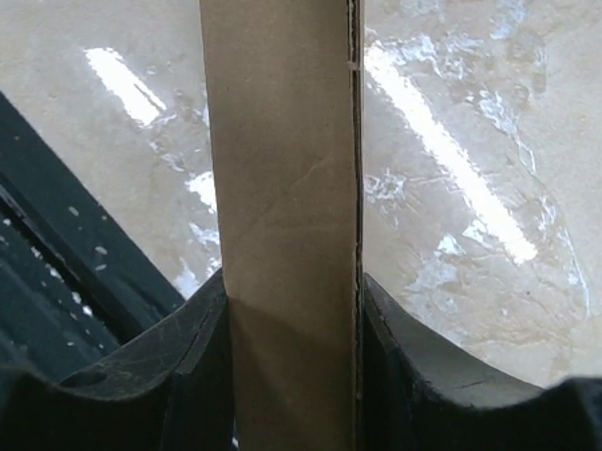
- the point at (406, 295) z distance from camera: 11 inches
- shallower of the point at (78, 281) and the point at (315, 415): The point at (315, 415)
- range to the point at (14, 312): 11 inches
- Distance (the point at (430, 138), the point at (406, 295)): 3 inches
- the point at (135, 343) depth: 4 inches
